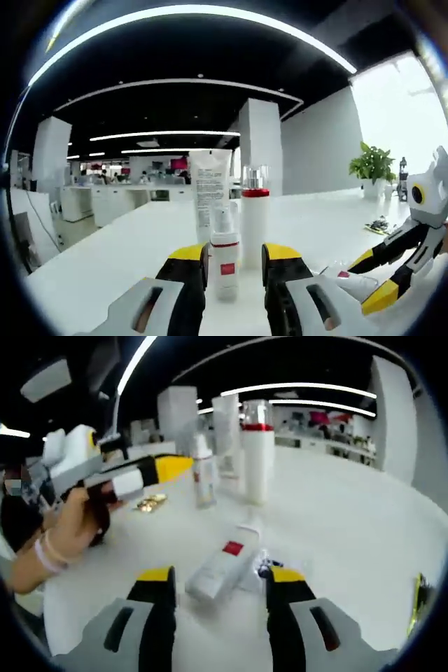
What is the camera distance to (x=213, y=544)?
17.4cm

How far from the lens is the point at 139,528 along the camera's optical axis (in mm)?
207

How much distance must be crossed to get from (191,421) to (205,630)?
3.809 meters

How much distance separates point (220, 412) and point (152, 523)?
0.224m

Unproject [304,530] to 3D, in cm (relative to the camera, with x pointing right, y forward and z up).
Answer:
(11.3, 17.8, -3.8)

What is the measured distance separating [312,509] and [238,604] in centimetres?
19.7

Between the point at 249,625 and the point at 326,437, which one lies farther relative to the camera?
the point at 326,437

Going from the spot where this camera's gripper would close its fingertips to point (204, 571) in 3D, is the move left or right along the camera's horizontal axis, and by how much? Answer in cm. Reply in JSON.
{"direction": "left", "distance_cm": 2.6}

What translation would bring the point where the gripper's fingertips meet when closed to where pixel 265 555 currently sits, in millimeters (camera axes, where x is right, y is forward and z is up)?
(35, 21, -1)

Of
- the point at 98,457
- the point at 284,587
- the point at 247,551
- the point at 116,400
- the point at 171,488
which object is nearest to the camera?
the point at 284,587

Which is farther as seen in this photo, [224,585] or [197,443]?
[197,443]

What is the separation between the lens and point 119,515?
247mm

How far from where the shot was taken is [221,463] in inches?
10.60

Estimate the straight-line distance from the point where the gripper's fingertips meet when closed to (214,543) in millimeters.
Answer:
52

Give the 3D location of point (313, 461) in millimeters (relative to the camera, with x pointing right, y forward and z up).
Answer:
(380, 520, 177)

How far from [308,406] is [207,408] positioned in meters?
3.124

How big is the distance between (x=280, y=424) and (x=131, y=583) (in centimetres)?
503.9

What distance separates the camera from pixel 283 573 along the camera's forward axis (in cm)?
9.3

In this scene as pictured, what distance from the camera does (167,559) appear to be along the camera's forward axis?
15.5cm

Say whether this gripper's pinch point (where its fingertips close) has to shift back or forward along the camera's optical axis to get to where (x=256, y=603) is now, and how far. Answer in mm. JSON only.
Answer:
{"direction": "back", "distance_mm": 24}

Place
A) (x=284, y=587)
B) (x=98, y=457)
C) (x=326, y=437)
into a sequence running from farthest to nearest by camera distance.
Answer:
(x=326, y=437) > (x=98, y=457) > (x=284, y=587)

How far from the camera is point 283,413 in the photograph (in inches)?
150.29

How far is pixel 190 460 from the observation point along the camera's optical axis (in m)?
0.171

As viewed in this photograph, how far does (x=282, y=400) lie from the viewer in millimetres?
3591

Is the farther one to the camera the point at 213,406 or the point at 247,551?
the point at 213,406

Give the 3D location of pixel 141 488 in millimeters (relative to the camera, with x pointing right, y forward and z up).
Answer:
(-90, 148, 16)

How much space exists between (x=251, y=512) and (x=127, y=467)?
18.4 cm
